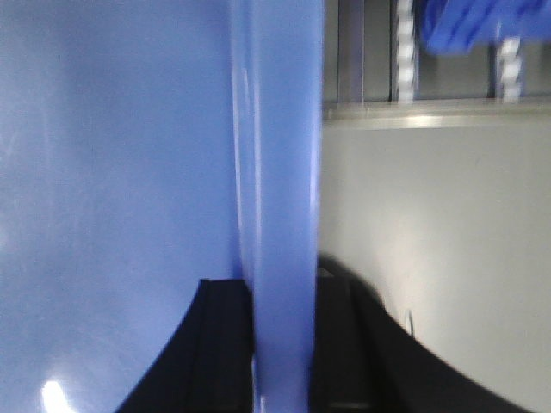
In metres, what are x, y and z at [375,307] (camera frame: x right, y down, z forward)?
(0.023, 0.026, 0.097)

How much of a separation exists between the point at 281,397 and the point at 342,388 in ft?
0.063

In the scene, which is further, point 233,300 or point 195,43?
point 195,43

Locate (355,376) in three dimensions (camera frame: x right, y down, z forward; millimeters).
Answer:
(15, 34, 80)

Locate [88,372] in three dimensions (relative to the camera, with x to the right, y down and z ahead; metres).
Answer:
(-0.081, 0.078, 0.187)

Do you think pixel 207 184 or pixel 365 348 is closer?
pixel 365 348

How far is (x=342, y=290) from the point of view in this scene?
0.342 ft

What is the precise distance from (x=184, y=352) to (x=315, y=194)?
0.132ft

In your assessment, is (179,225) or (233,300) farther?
(179,225)

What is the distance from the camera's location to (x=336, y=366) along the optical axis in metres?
0.083

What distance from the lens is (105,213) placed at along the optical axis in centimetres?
17.3

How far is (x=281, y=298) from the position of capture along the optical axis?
0.093m

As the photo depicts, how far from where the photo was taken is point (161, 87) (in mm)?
165

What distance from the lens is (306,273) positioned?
9.2 centimetres

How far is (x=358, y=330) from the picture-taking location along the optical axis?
3.61 inches

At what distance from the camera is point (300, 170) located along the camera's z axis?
0.283 ft

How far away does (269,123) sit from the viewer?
0.084m

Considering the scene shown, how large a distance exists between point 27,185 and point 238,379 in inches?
5.37

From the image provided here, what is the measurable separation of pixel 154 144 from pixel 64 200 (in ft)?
0.141

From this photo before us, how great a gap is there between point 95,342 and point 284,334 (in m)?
0.126

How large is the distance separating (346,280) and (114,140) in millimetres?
109
